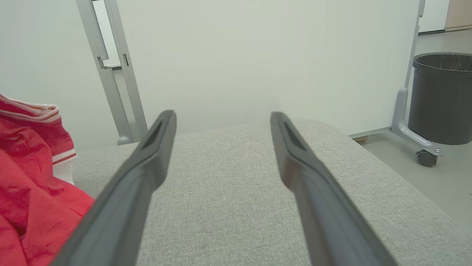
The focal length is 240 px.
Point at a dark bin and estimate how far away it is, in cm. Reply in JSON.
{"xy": [456, 95], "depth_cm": 81.3}
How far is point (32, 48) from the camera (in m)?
0.652
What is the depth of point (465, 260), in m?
0.207
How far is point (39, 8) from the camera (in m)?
0.623
